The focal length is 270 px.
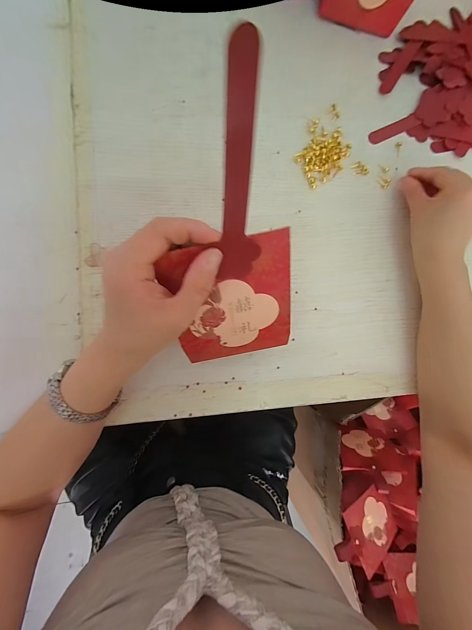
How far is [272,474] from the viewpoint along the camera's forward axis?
0.47 meters

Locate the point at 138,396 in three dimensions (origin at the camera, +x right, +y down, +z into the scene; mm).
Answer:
(-104, 87, 287)

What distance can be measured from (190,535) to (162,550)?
0.083 feet

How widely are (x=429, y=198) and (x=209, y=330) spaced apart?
0.955ft

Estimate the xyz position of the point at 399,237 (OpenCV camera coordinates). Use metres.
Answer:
(0.201, -0.096, 0.329)

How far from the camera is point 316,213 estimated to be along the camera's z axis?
1.081 feet

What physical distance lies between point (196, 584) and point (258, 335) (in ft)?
0.62

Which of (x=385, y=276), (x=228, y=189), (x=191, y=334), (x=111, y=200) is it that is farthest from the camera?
(x=385, y=276)

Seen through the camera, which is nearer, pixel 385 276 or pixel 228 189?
pixel 228 189

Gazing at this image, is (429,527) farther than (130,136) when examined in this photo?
No

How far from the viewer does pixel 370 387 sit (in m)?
0.33

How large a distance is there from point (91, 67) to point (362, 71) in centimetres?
33.5

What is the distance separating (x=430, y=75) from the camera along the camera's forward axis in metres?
0.35

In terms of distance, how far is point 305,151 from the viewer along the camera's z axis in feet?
1.08

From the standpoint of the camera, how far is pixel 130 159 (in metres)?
0.31

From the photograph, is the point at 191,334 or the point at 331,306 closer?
the point at 191,334

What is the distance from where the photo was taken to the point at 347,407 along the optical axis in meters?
0.54

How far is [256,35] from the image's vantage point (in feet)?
0.37

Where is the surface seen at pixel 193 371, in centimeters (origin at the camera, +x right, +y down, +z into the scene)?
(-4.8, 6.3, 30.2)

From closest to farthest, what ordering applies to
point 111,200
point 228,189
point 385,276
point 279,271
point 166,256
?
point 228,189
point 166,256
point 279,271
point 111,200
point 385,276

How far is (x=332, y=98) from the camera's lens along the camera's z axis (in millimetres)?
337

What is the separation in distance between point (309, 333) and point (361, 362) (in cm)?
7.5

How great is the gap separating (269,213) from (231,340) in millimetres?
171
